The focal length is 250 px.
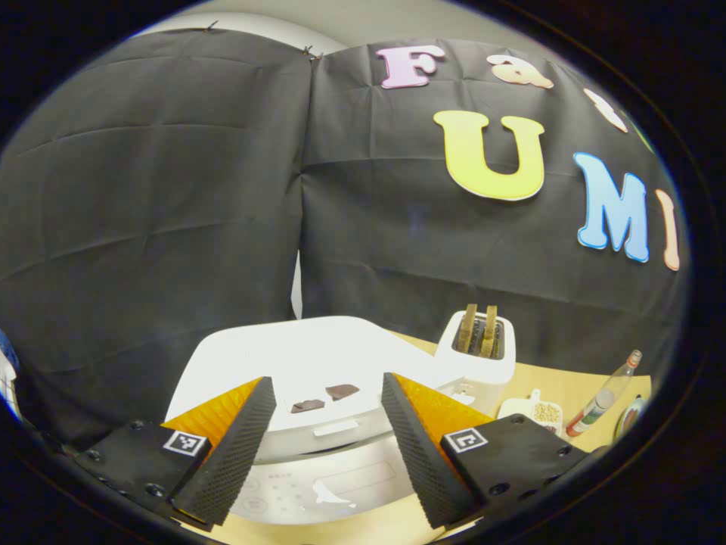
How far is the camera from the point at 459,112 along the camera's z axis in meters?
0.467

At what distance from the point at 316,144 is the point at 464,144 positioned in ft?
1.577

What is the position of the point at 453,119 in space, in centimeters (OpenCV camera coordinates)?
(25.9, -44.9, 48.3)

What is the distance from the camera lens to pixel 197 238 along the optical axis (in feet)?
1.665

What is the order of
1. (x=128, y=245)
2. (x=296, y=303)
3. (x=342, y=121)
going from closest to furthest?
1. (x=128, y=245)
2. (x=342, y=121)
3. (x=296, y=303)

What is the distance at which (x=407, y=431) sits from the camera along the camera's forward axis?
9.0 centimetres

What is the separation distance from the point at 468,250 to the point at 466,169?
230mm

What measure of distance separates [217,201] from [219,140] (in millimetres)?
205

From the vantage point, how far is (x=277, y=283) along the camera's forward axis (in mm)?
750

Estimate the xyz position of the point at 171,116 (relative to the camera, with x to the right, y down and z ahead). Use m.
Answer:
(-0.455, -0.460, 0.336)

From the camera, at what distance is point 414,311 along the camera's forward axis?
2.178 feet

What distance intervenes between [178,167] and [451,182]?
689 mm

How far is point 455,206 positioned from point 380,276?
305 millimetres

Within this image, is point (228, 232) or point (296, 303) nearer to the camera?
point (228, 232)

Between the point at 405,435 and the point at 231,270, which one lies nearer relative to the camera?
the point at 405,435

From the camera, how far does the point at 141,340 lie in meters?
0.405

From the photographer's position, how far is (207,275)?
0.551m

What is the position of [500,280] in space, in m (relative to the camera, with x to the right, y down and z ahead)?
(0.352, 0.021, 0.546)

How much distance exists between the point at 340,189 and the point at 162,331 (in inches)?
27.59

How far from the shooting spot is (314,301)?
0.822 m

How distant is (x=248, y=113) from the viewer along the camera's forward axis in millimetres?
514

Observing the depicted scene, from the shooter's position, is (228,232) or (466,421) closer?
(466,421)

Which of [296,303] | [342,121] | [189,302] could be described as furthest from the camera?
[296,303]
